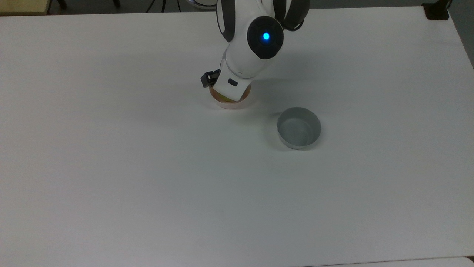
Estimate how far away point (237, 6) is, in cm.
59.9
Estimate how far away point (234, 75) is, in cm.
70.5
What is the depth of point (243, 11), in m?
0.590
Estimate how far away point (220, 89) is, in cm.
70.9
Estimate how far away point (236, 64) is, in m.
0.644
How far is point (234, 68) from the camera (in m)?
0.675
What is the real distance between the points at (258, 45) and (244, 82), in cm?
14.5
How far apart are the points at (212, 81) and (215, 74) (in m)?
0.018
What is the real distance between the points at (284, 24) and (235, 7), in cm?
11.1
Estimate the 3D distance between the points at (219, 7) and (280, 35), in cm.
14.6
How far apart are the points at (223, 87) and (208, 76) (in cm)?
10.7
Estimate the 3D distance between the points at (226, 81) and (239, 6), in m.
0.163
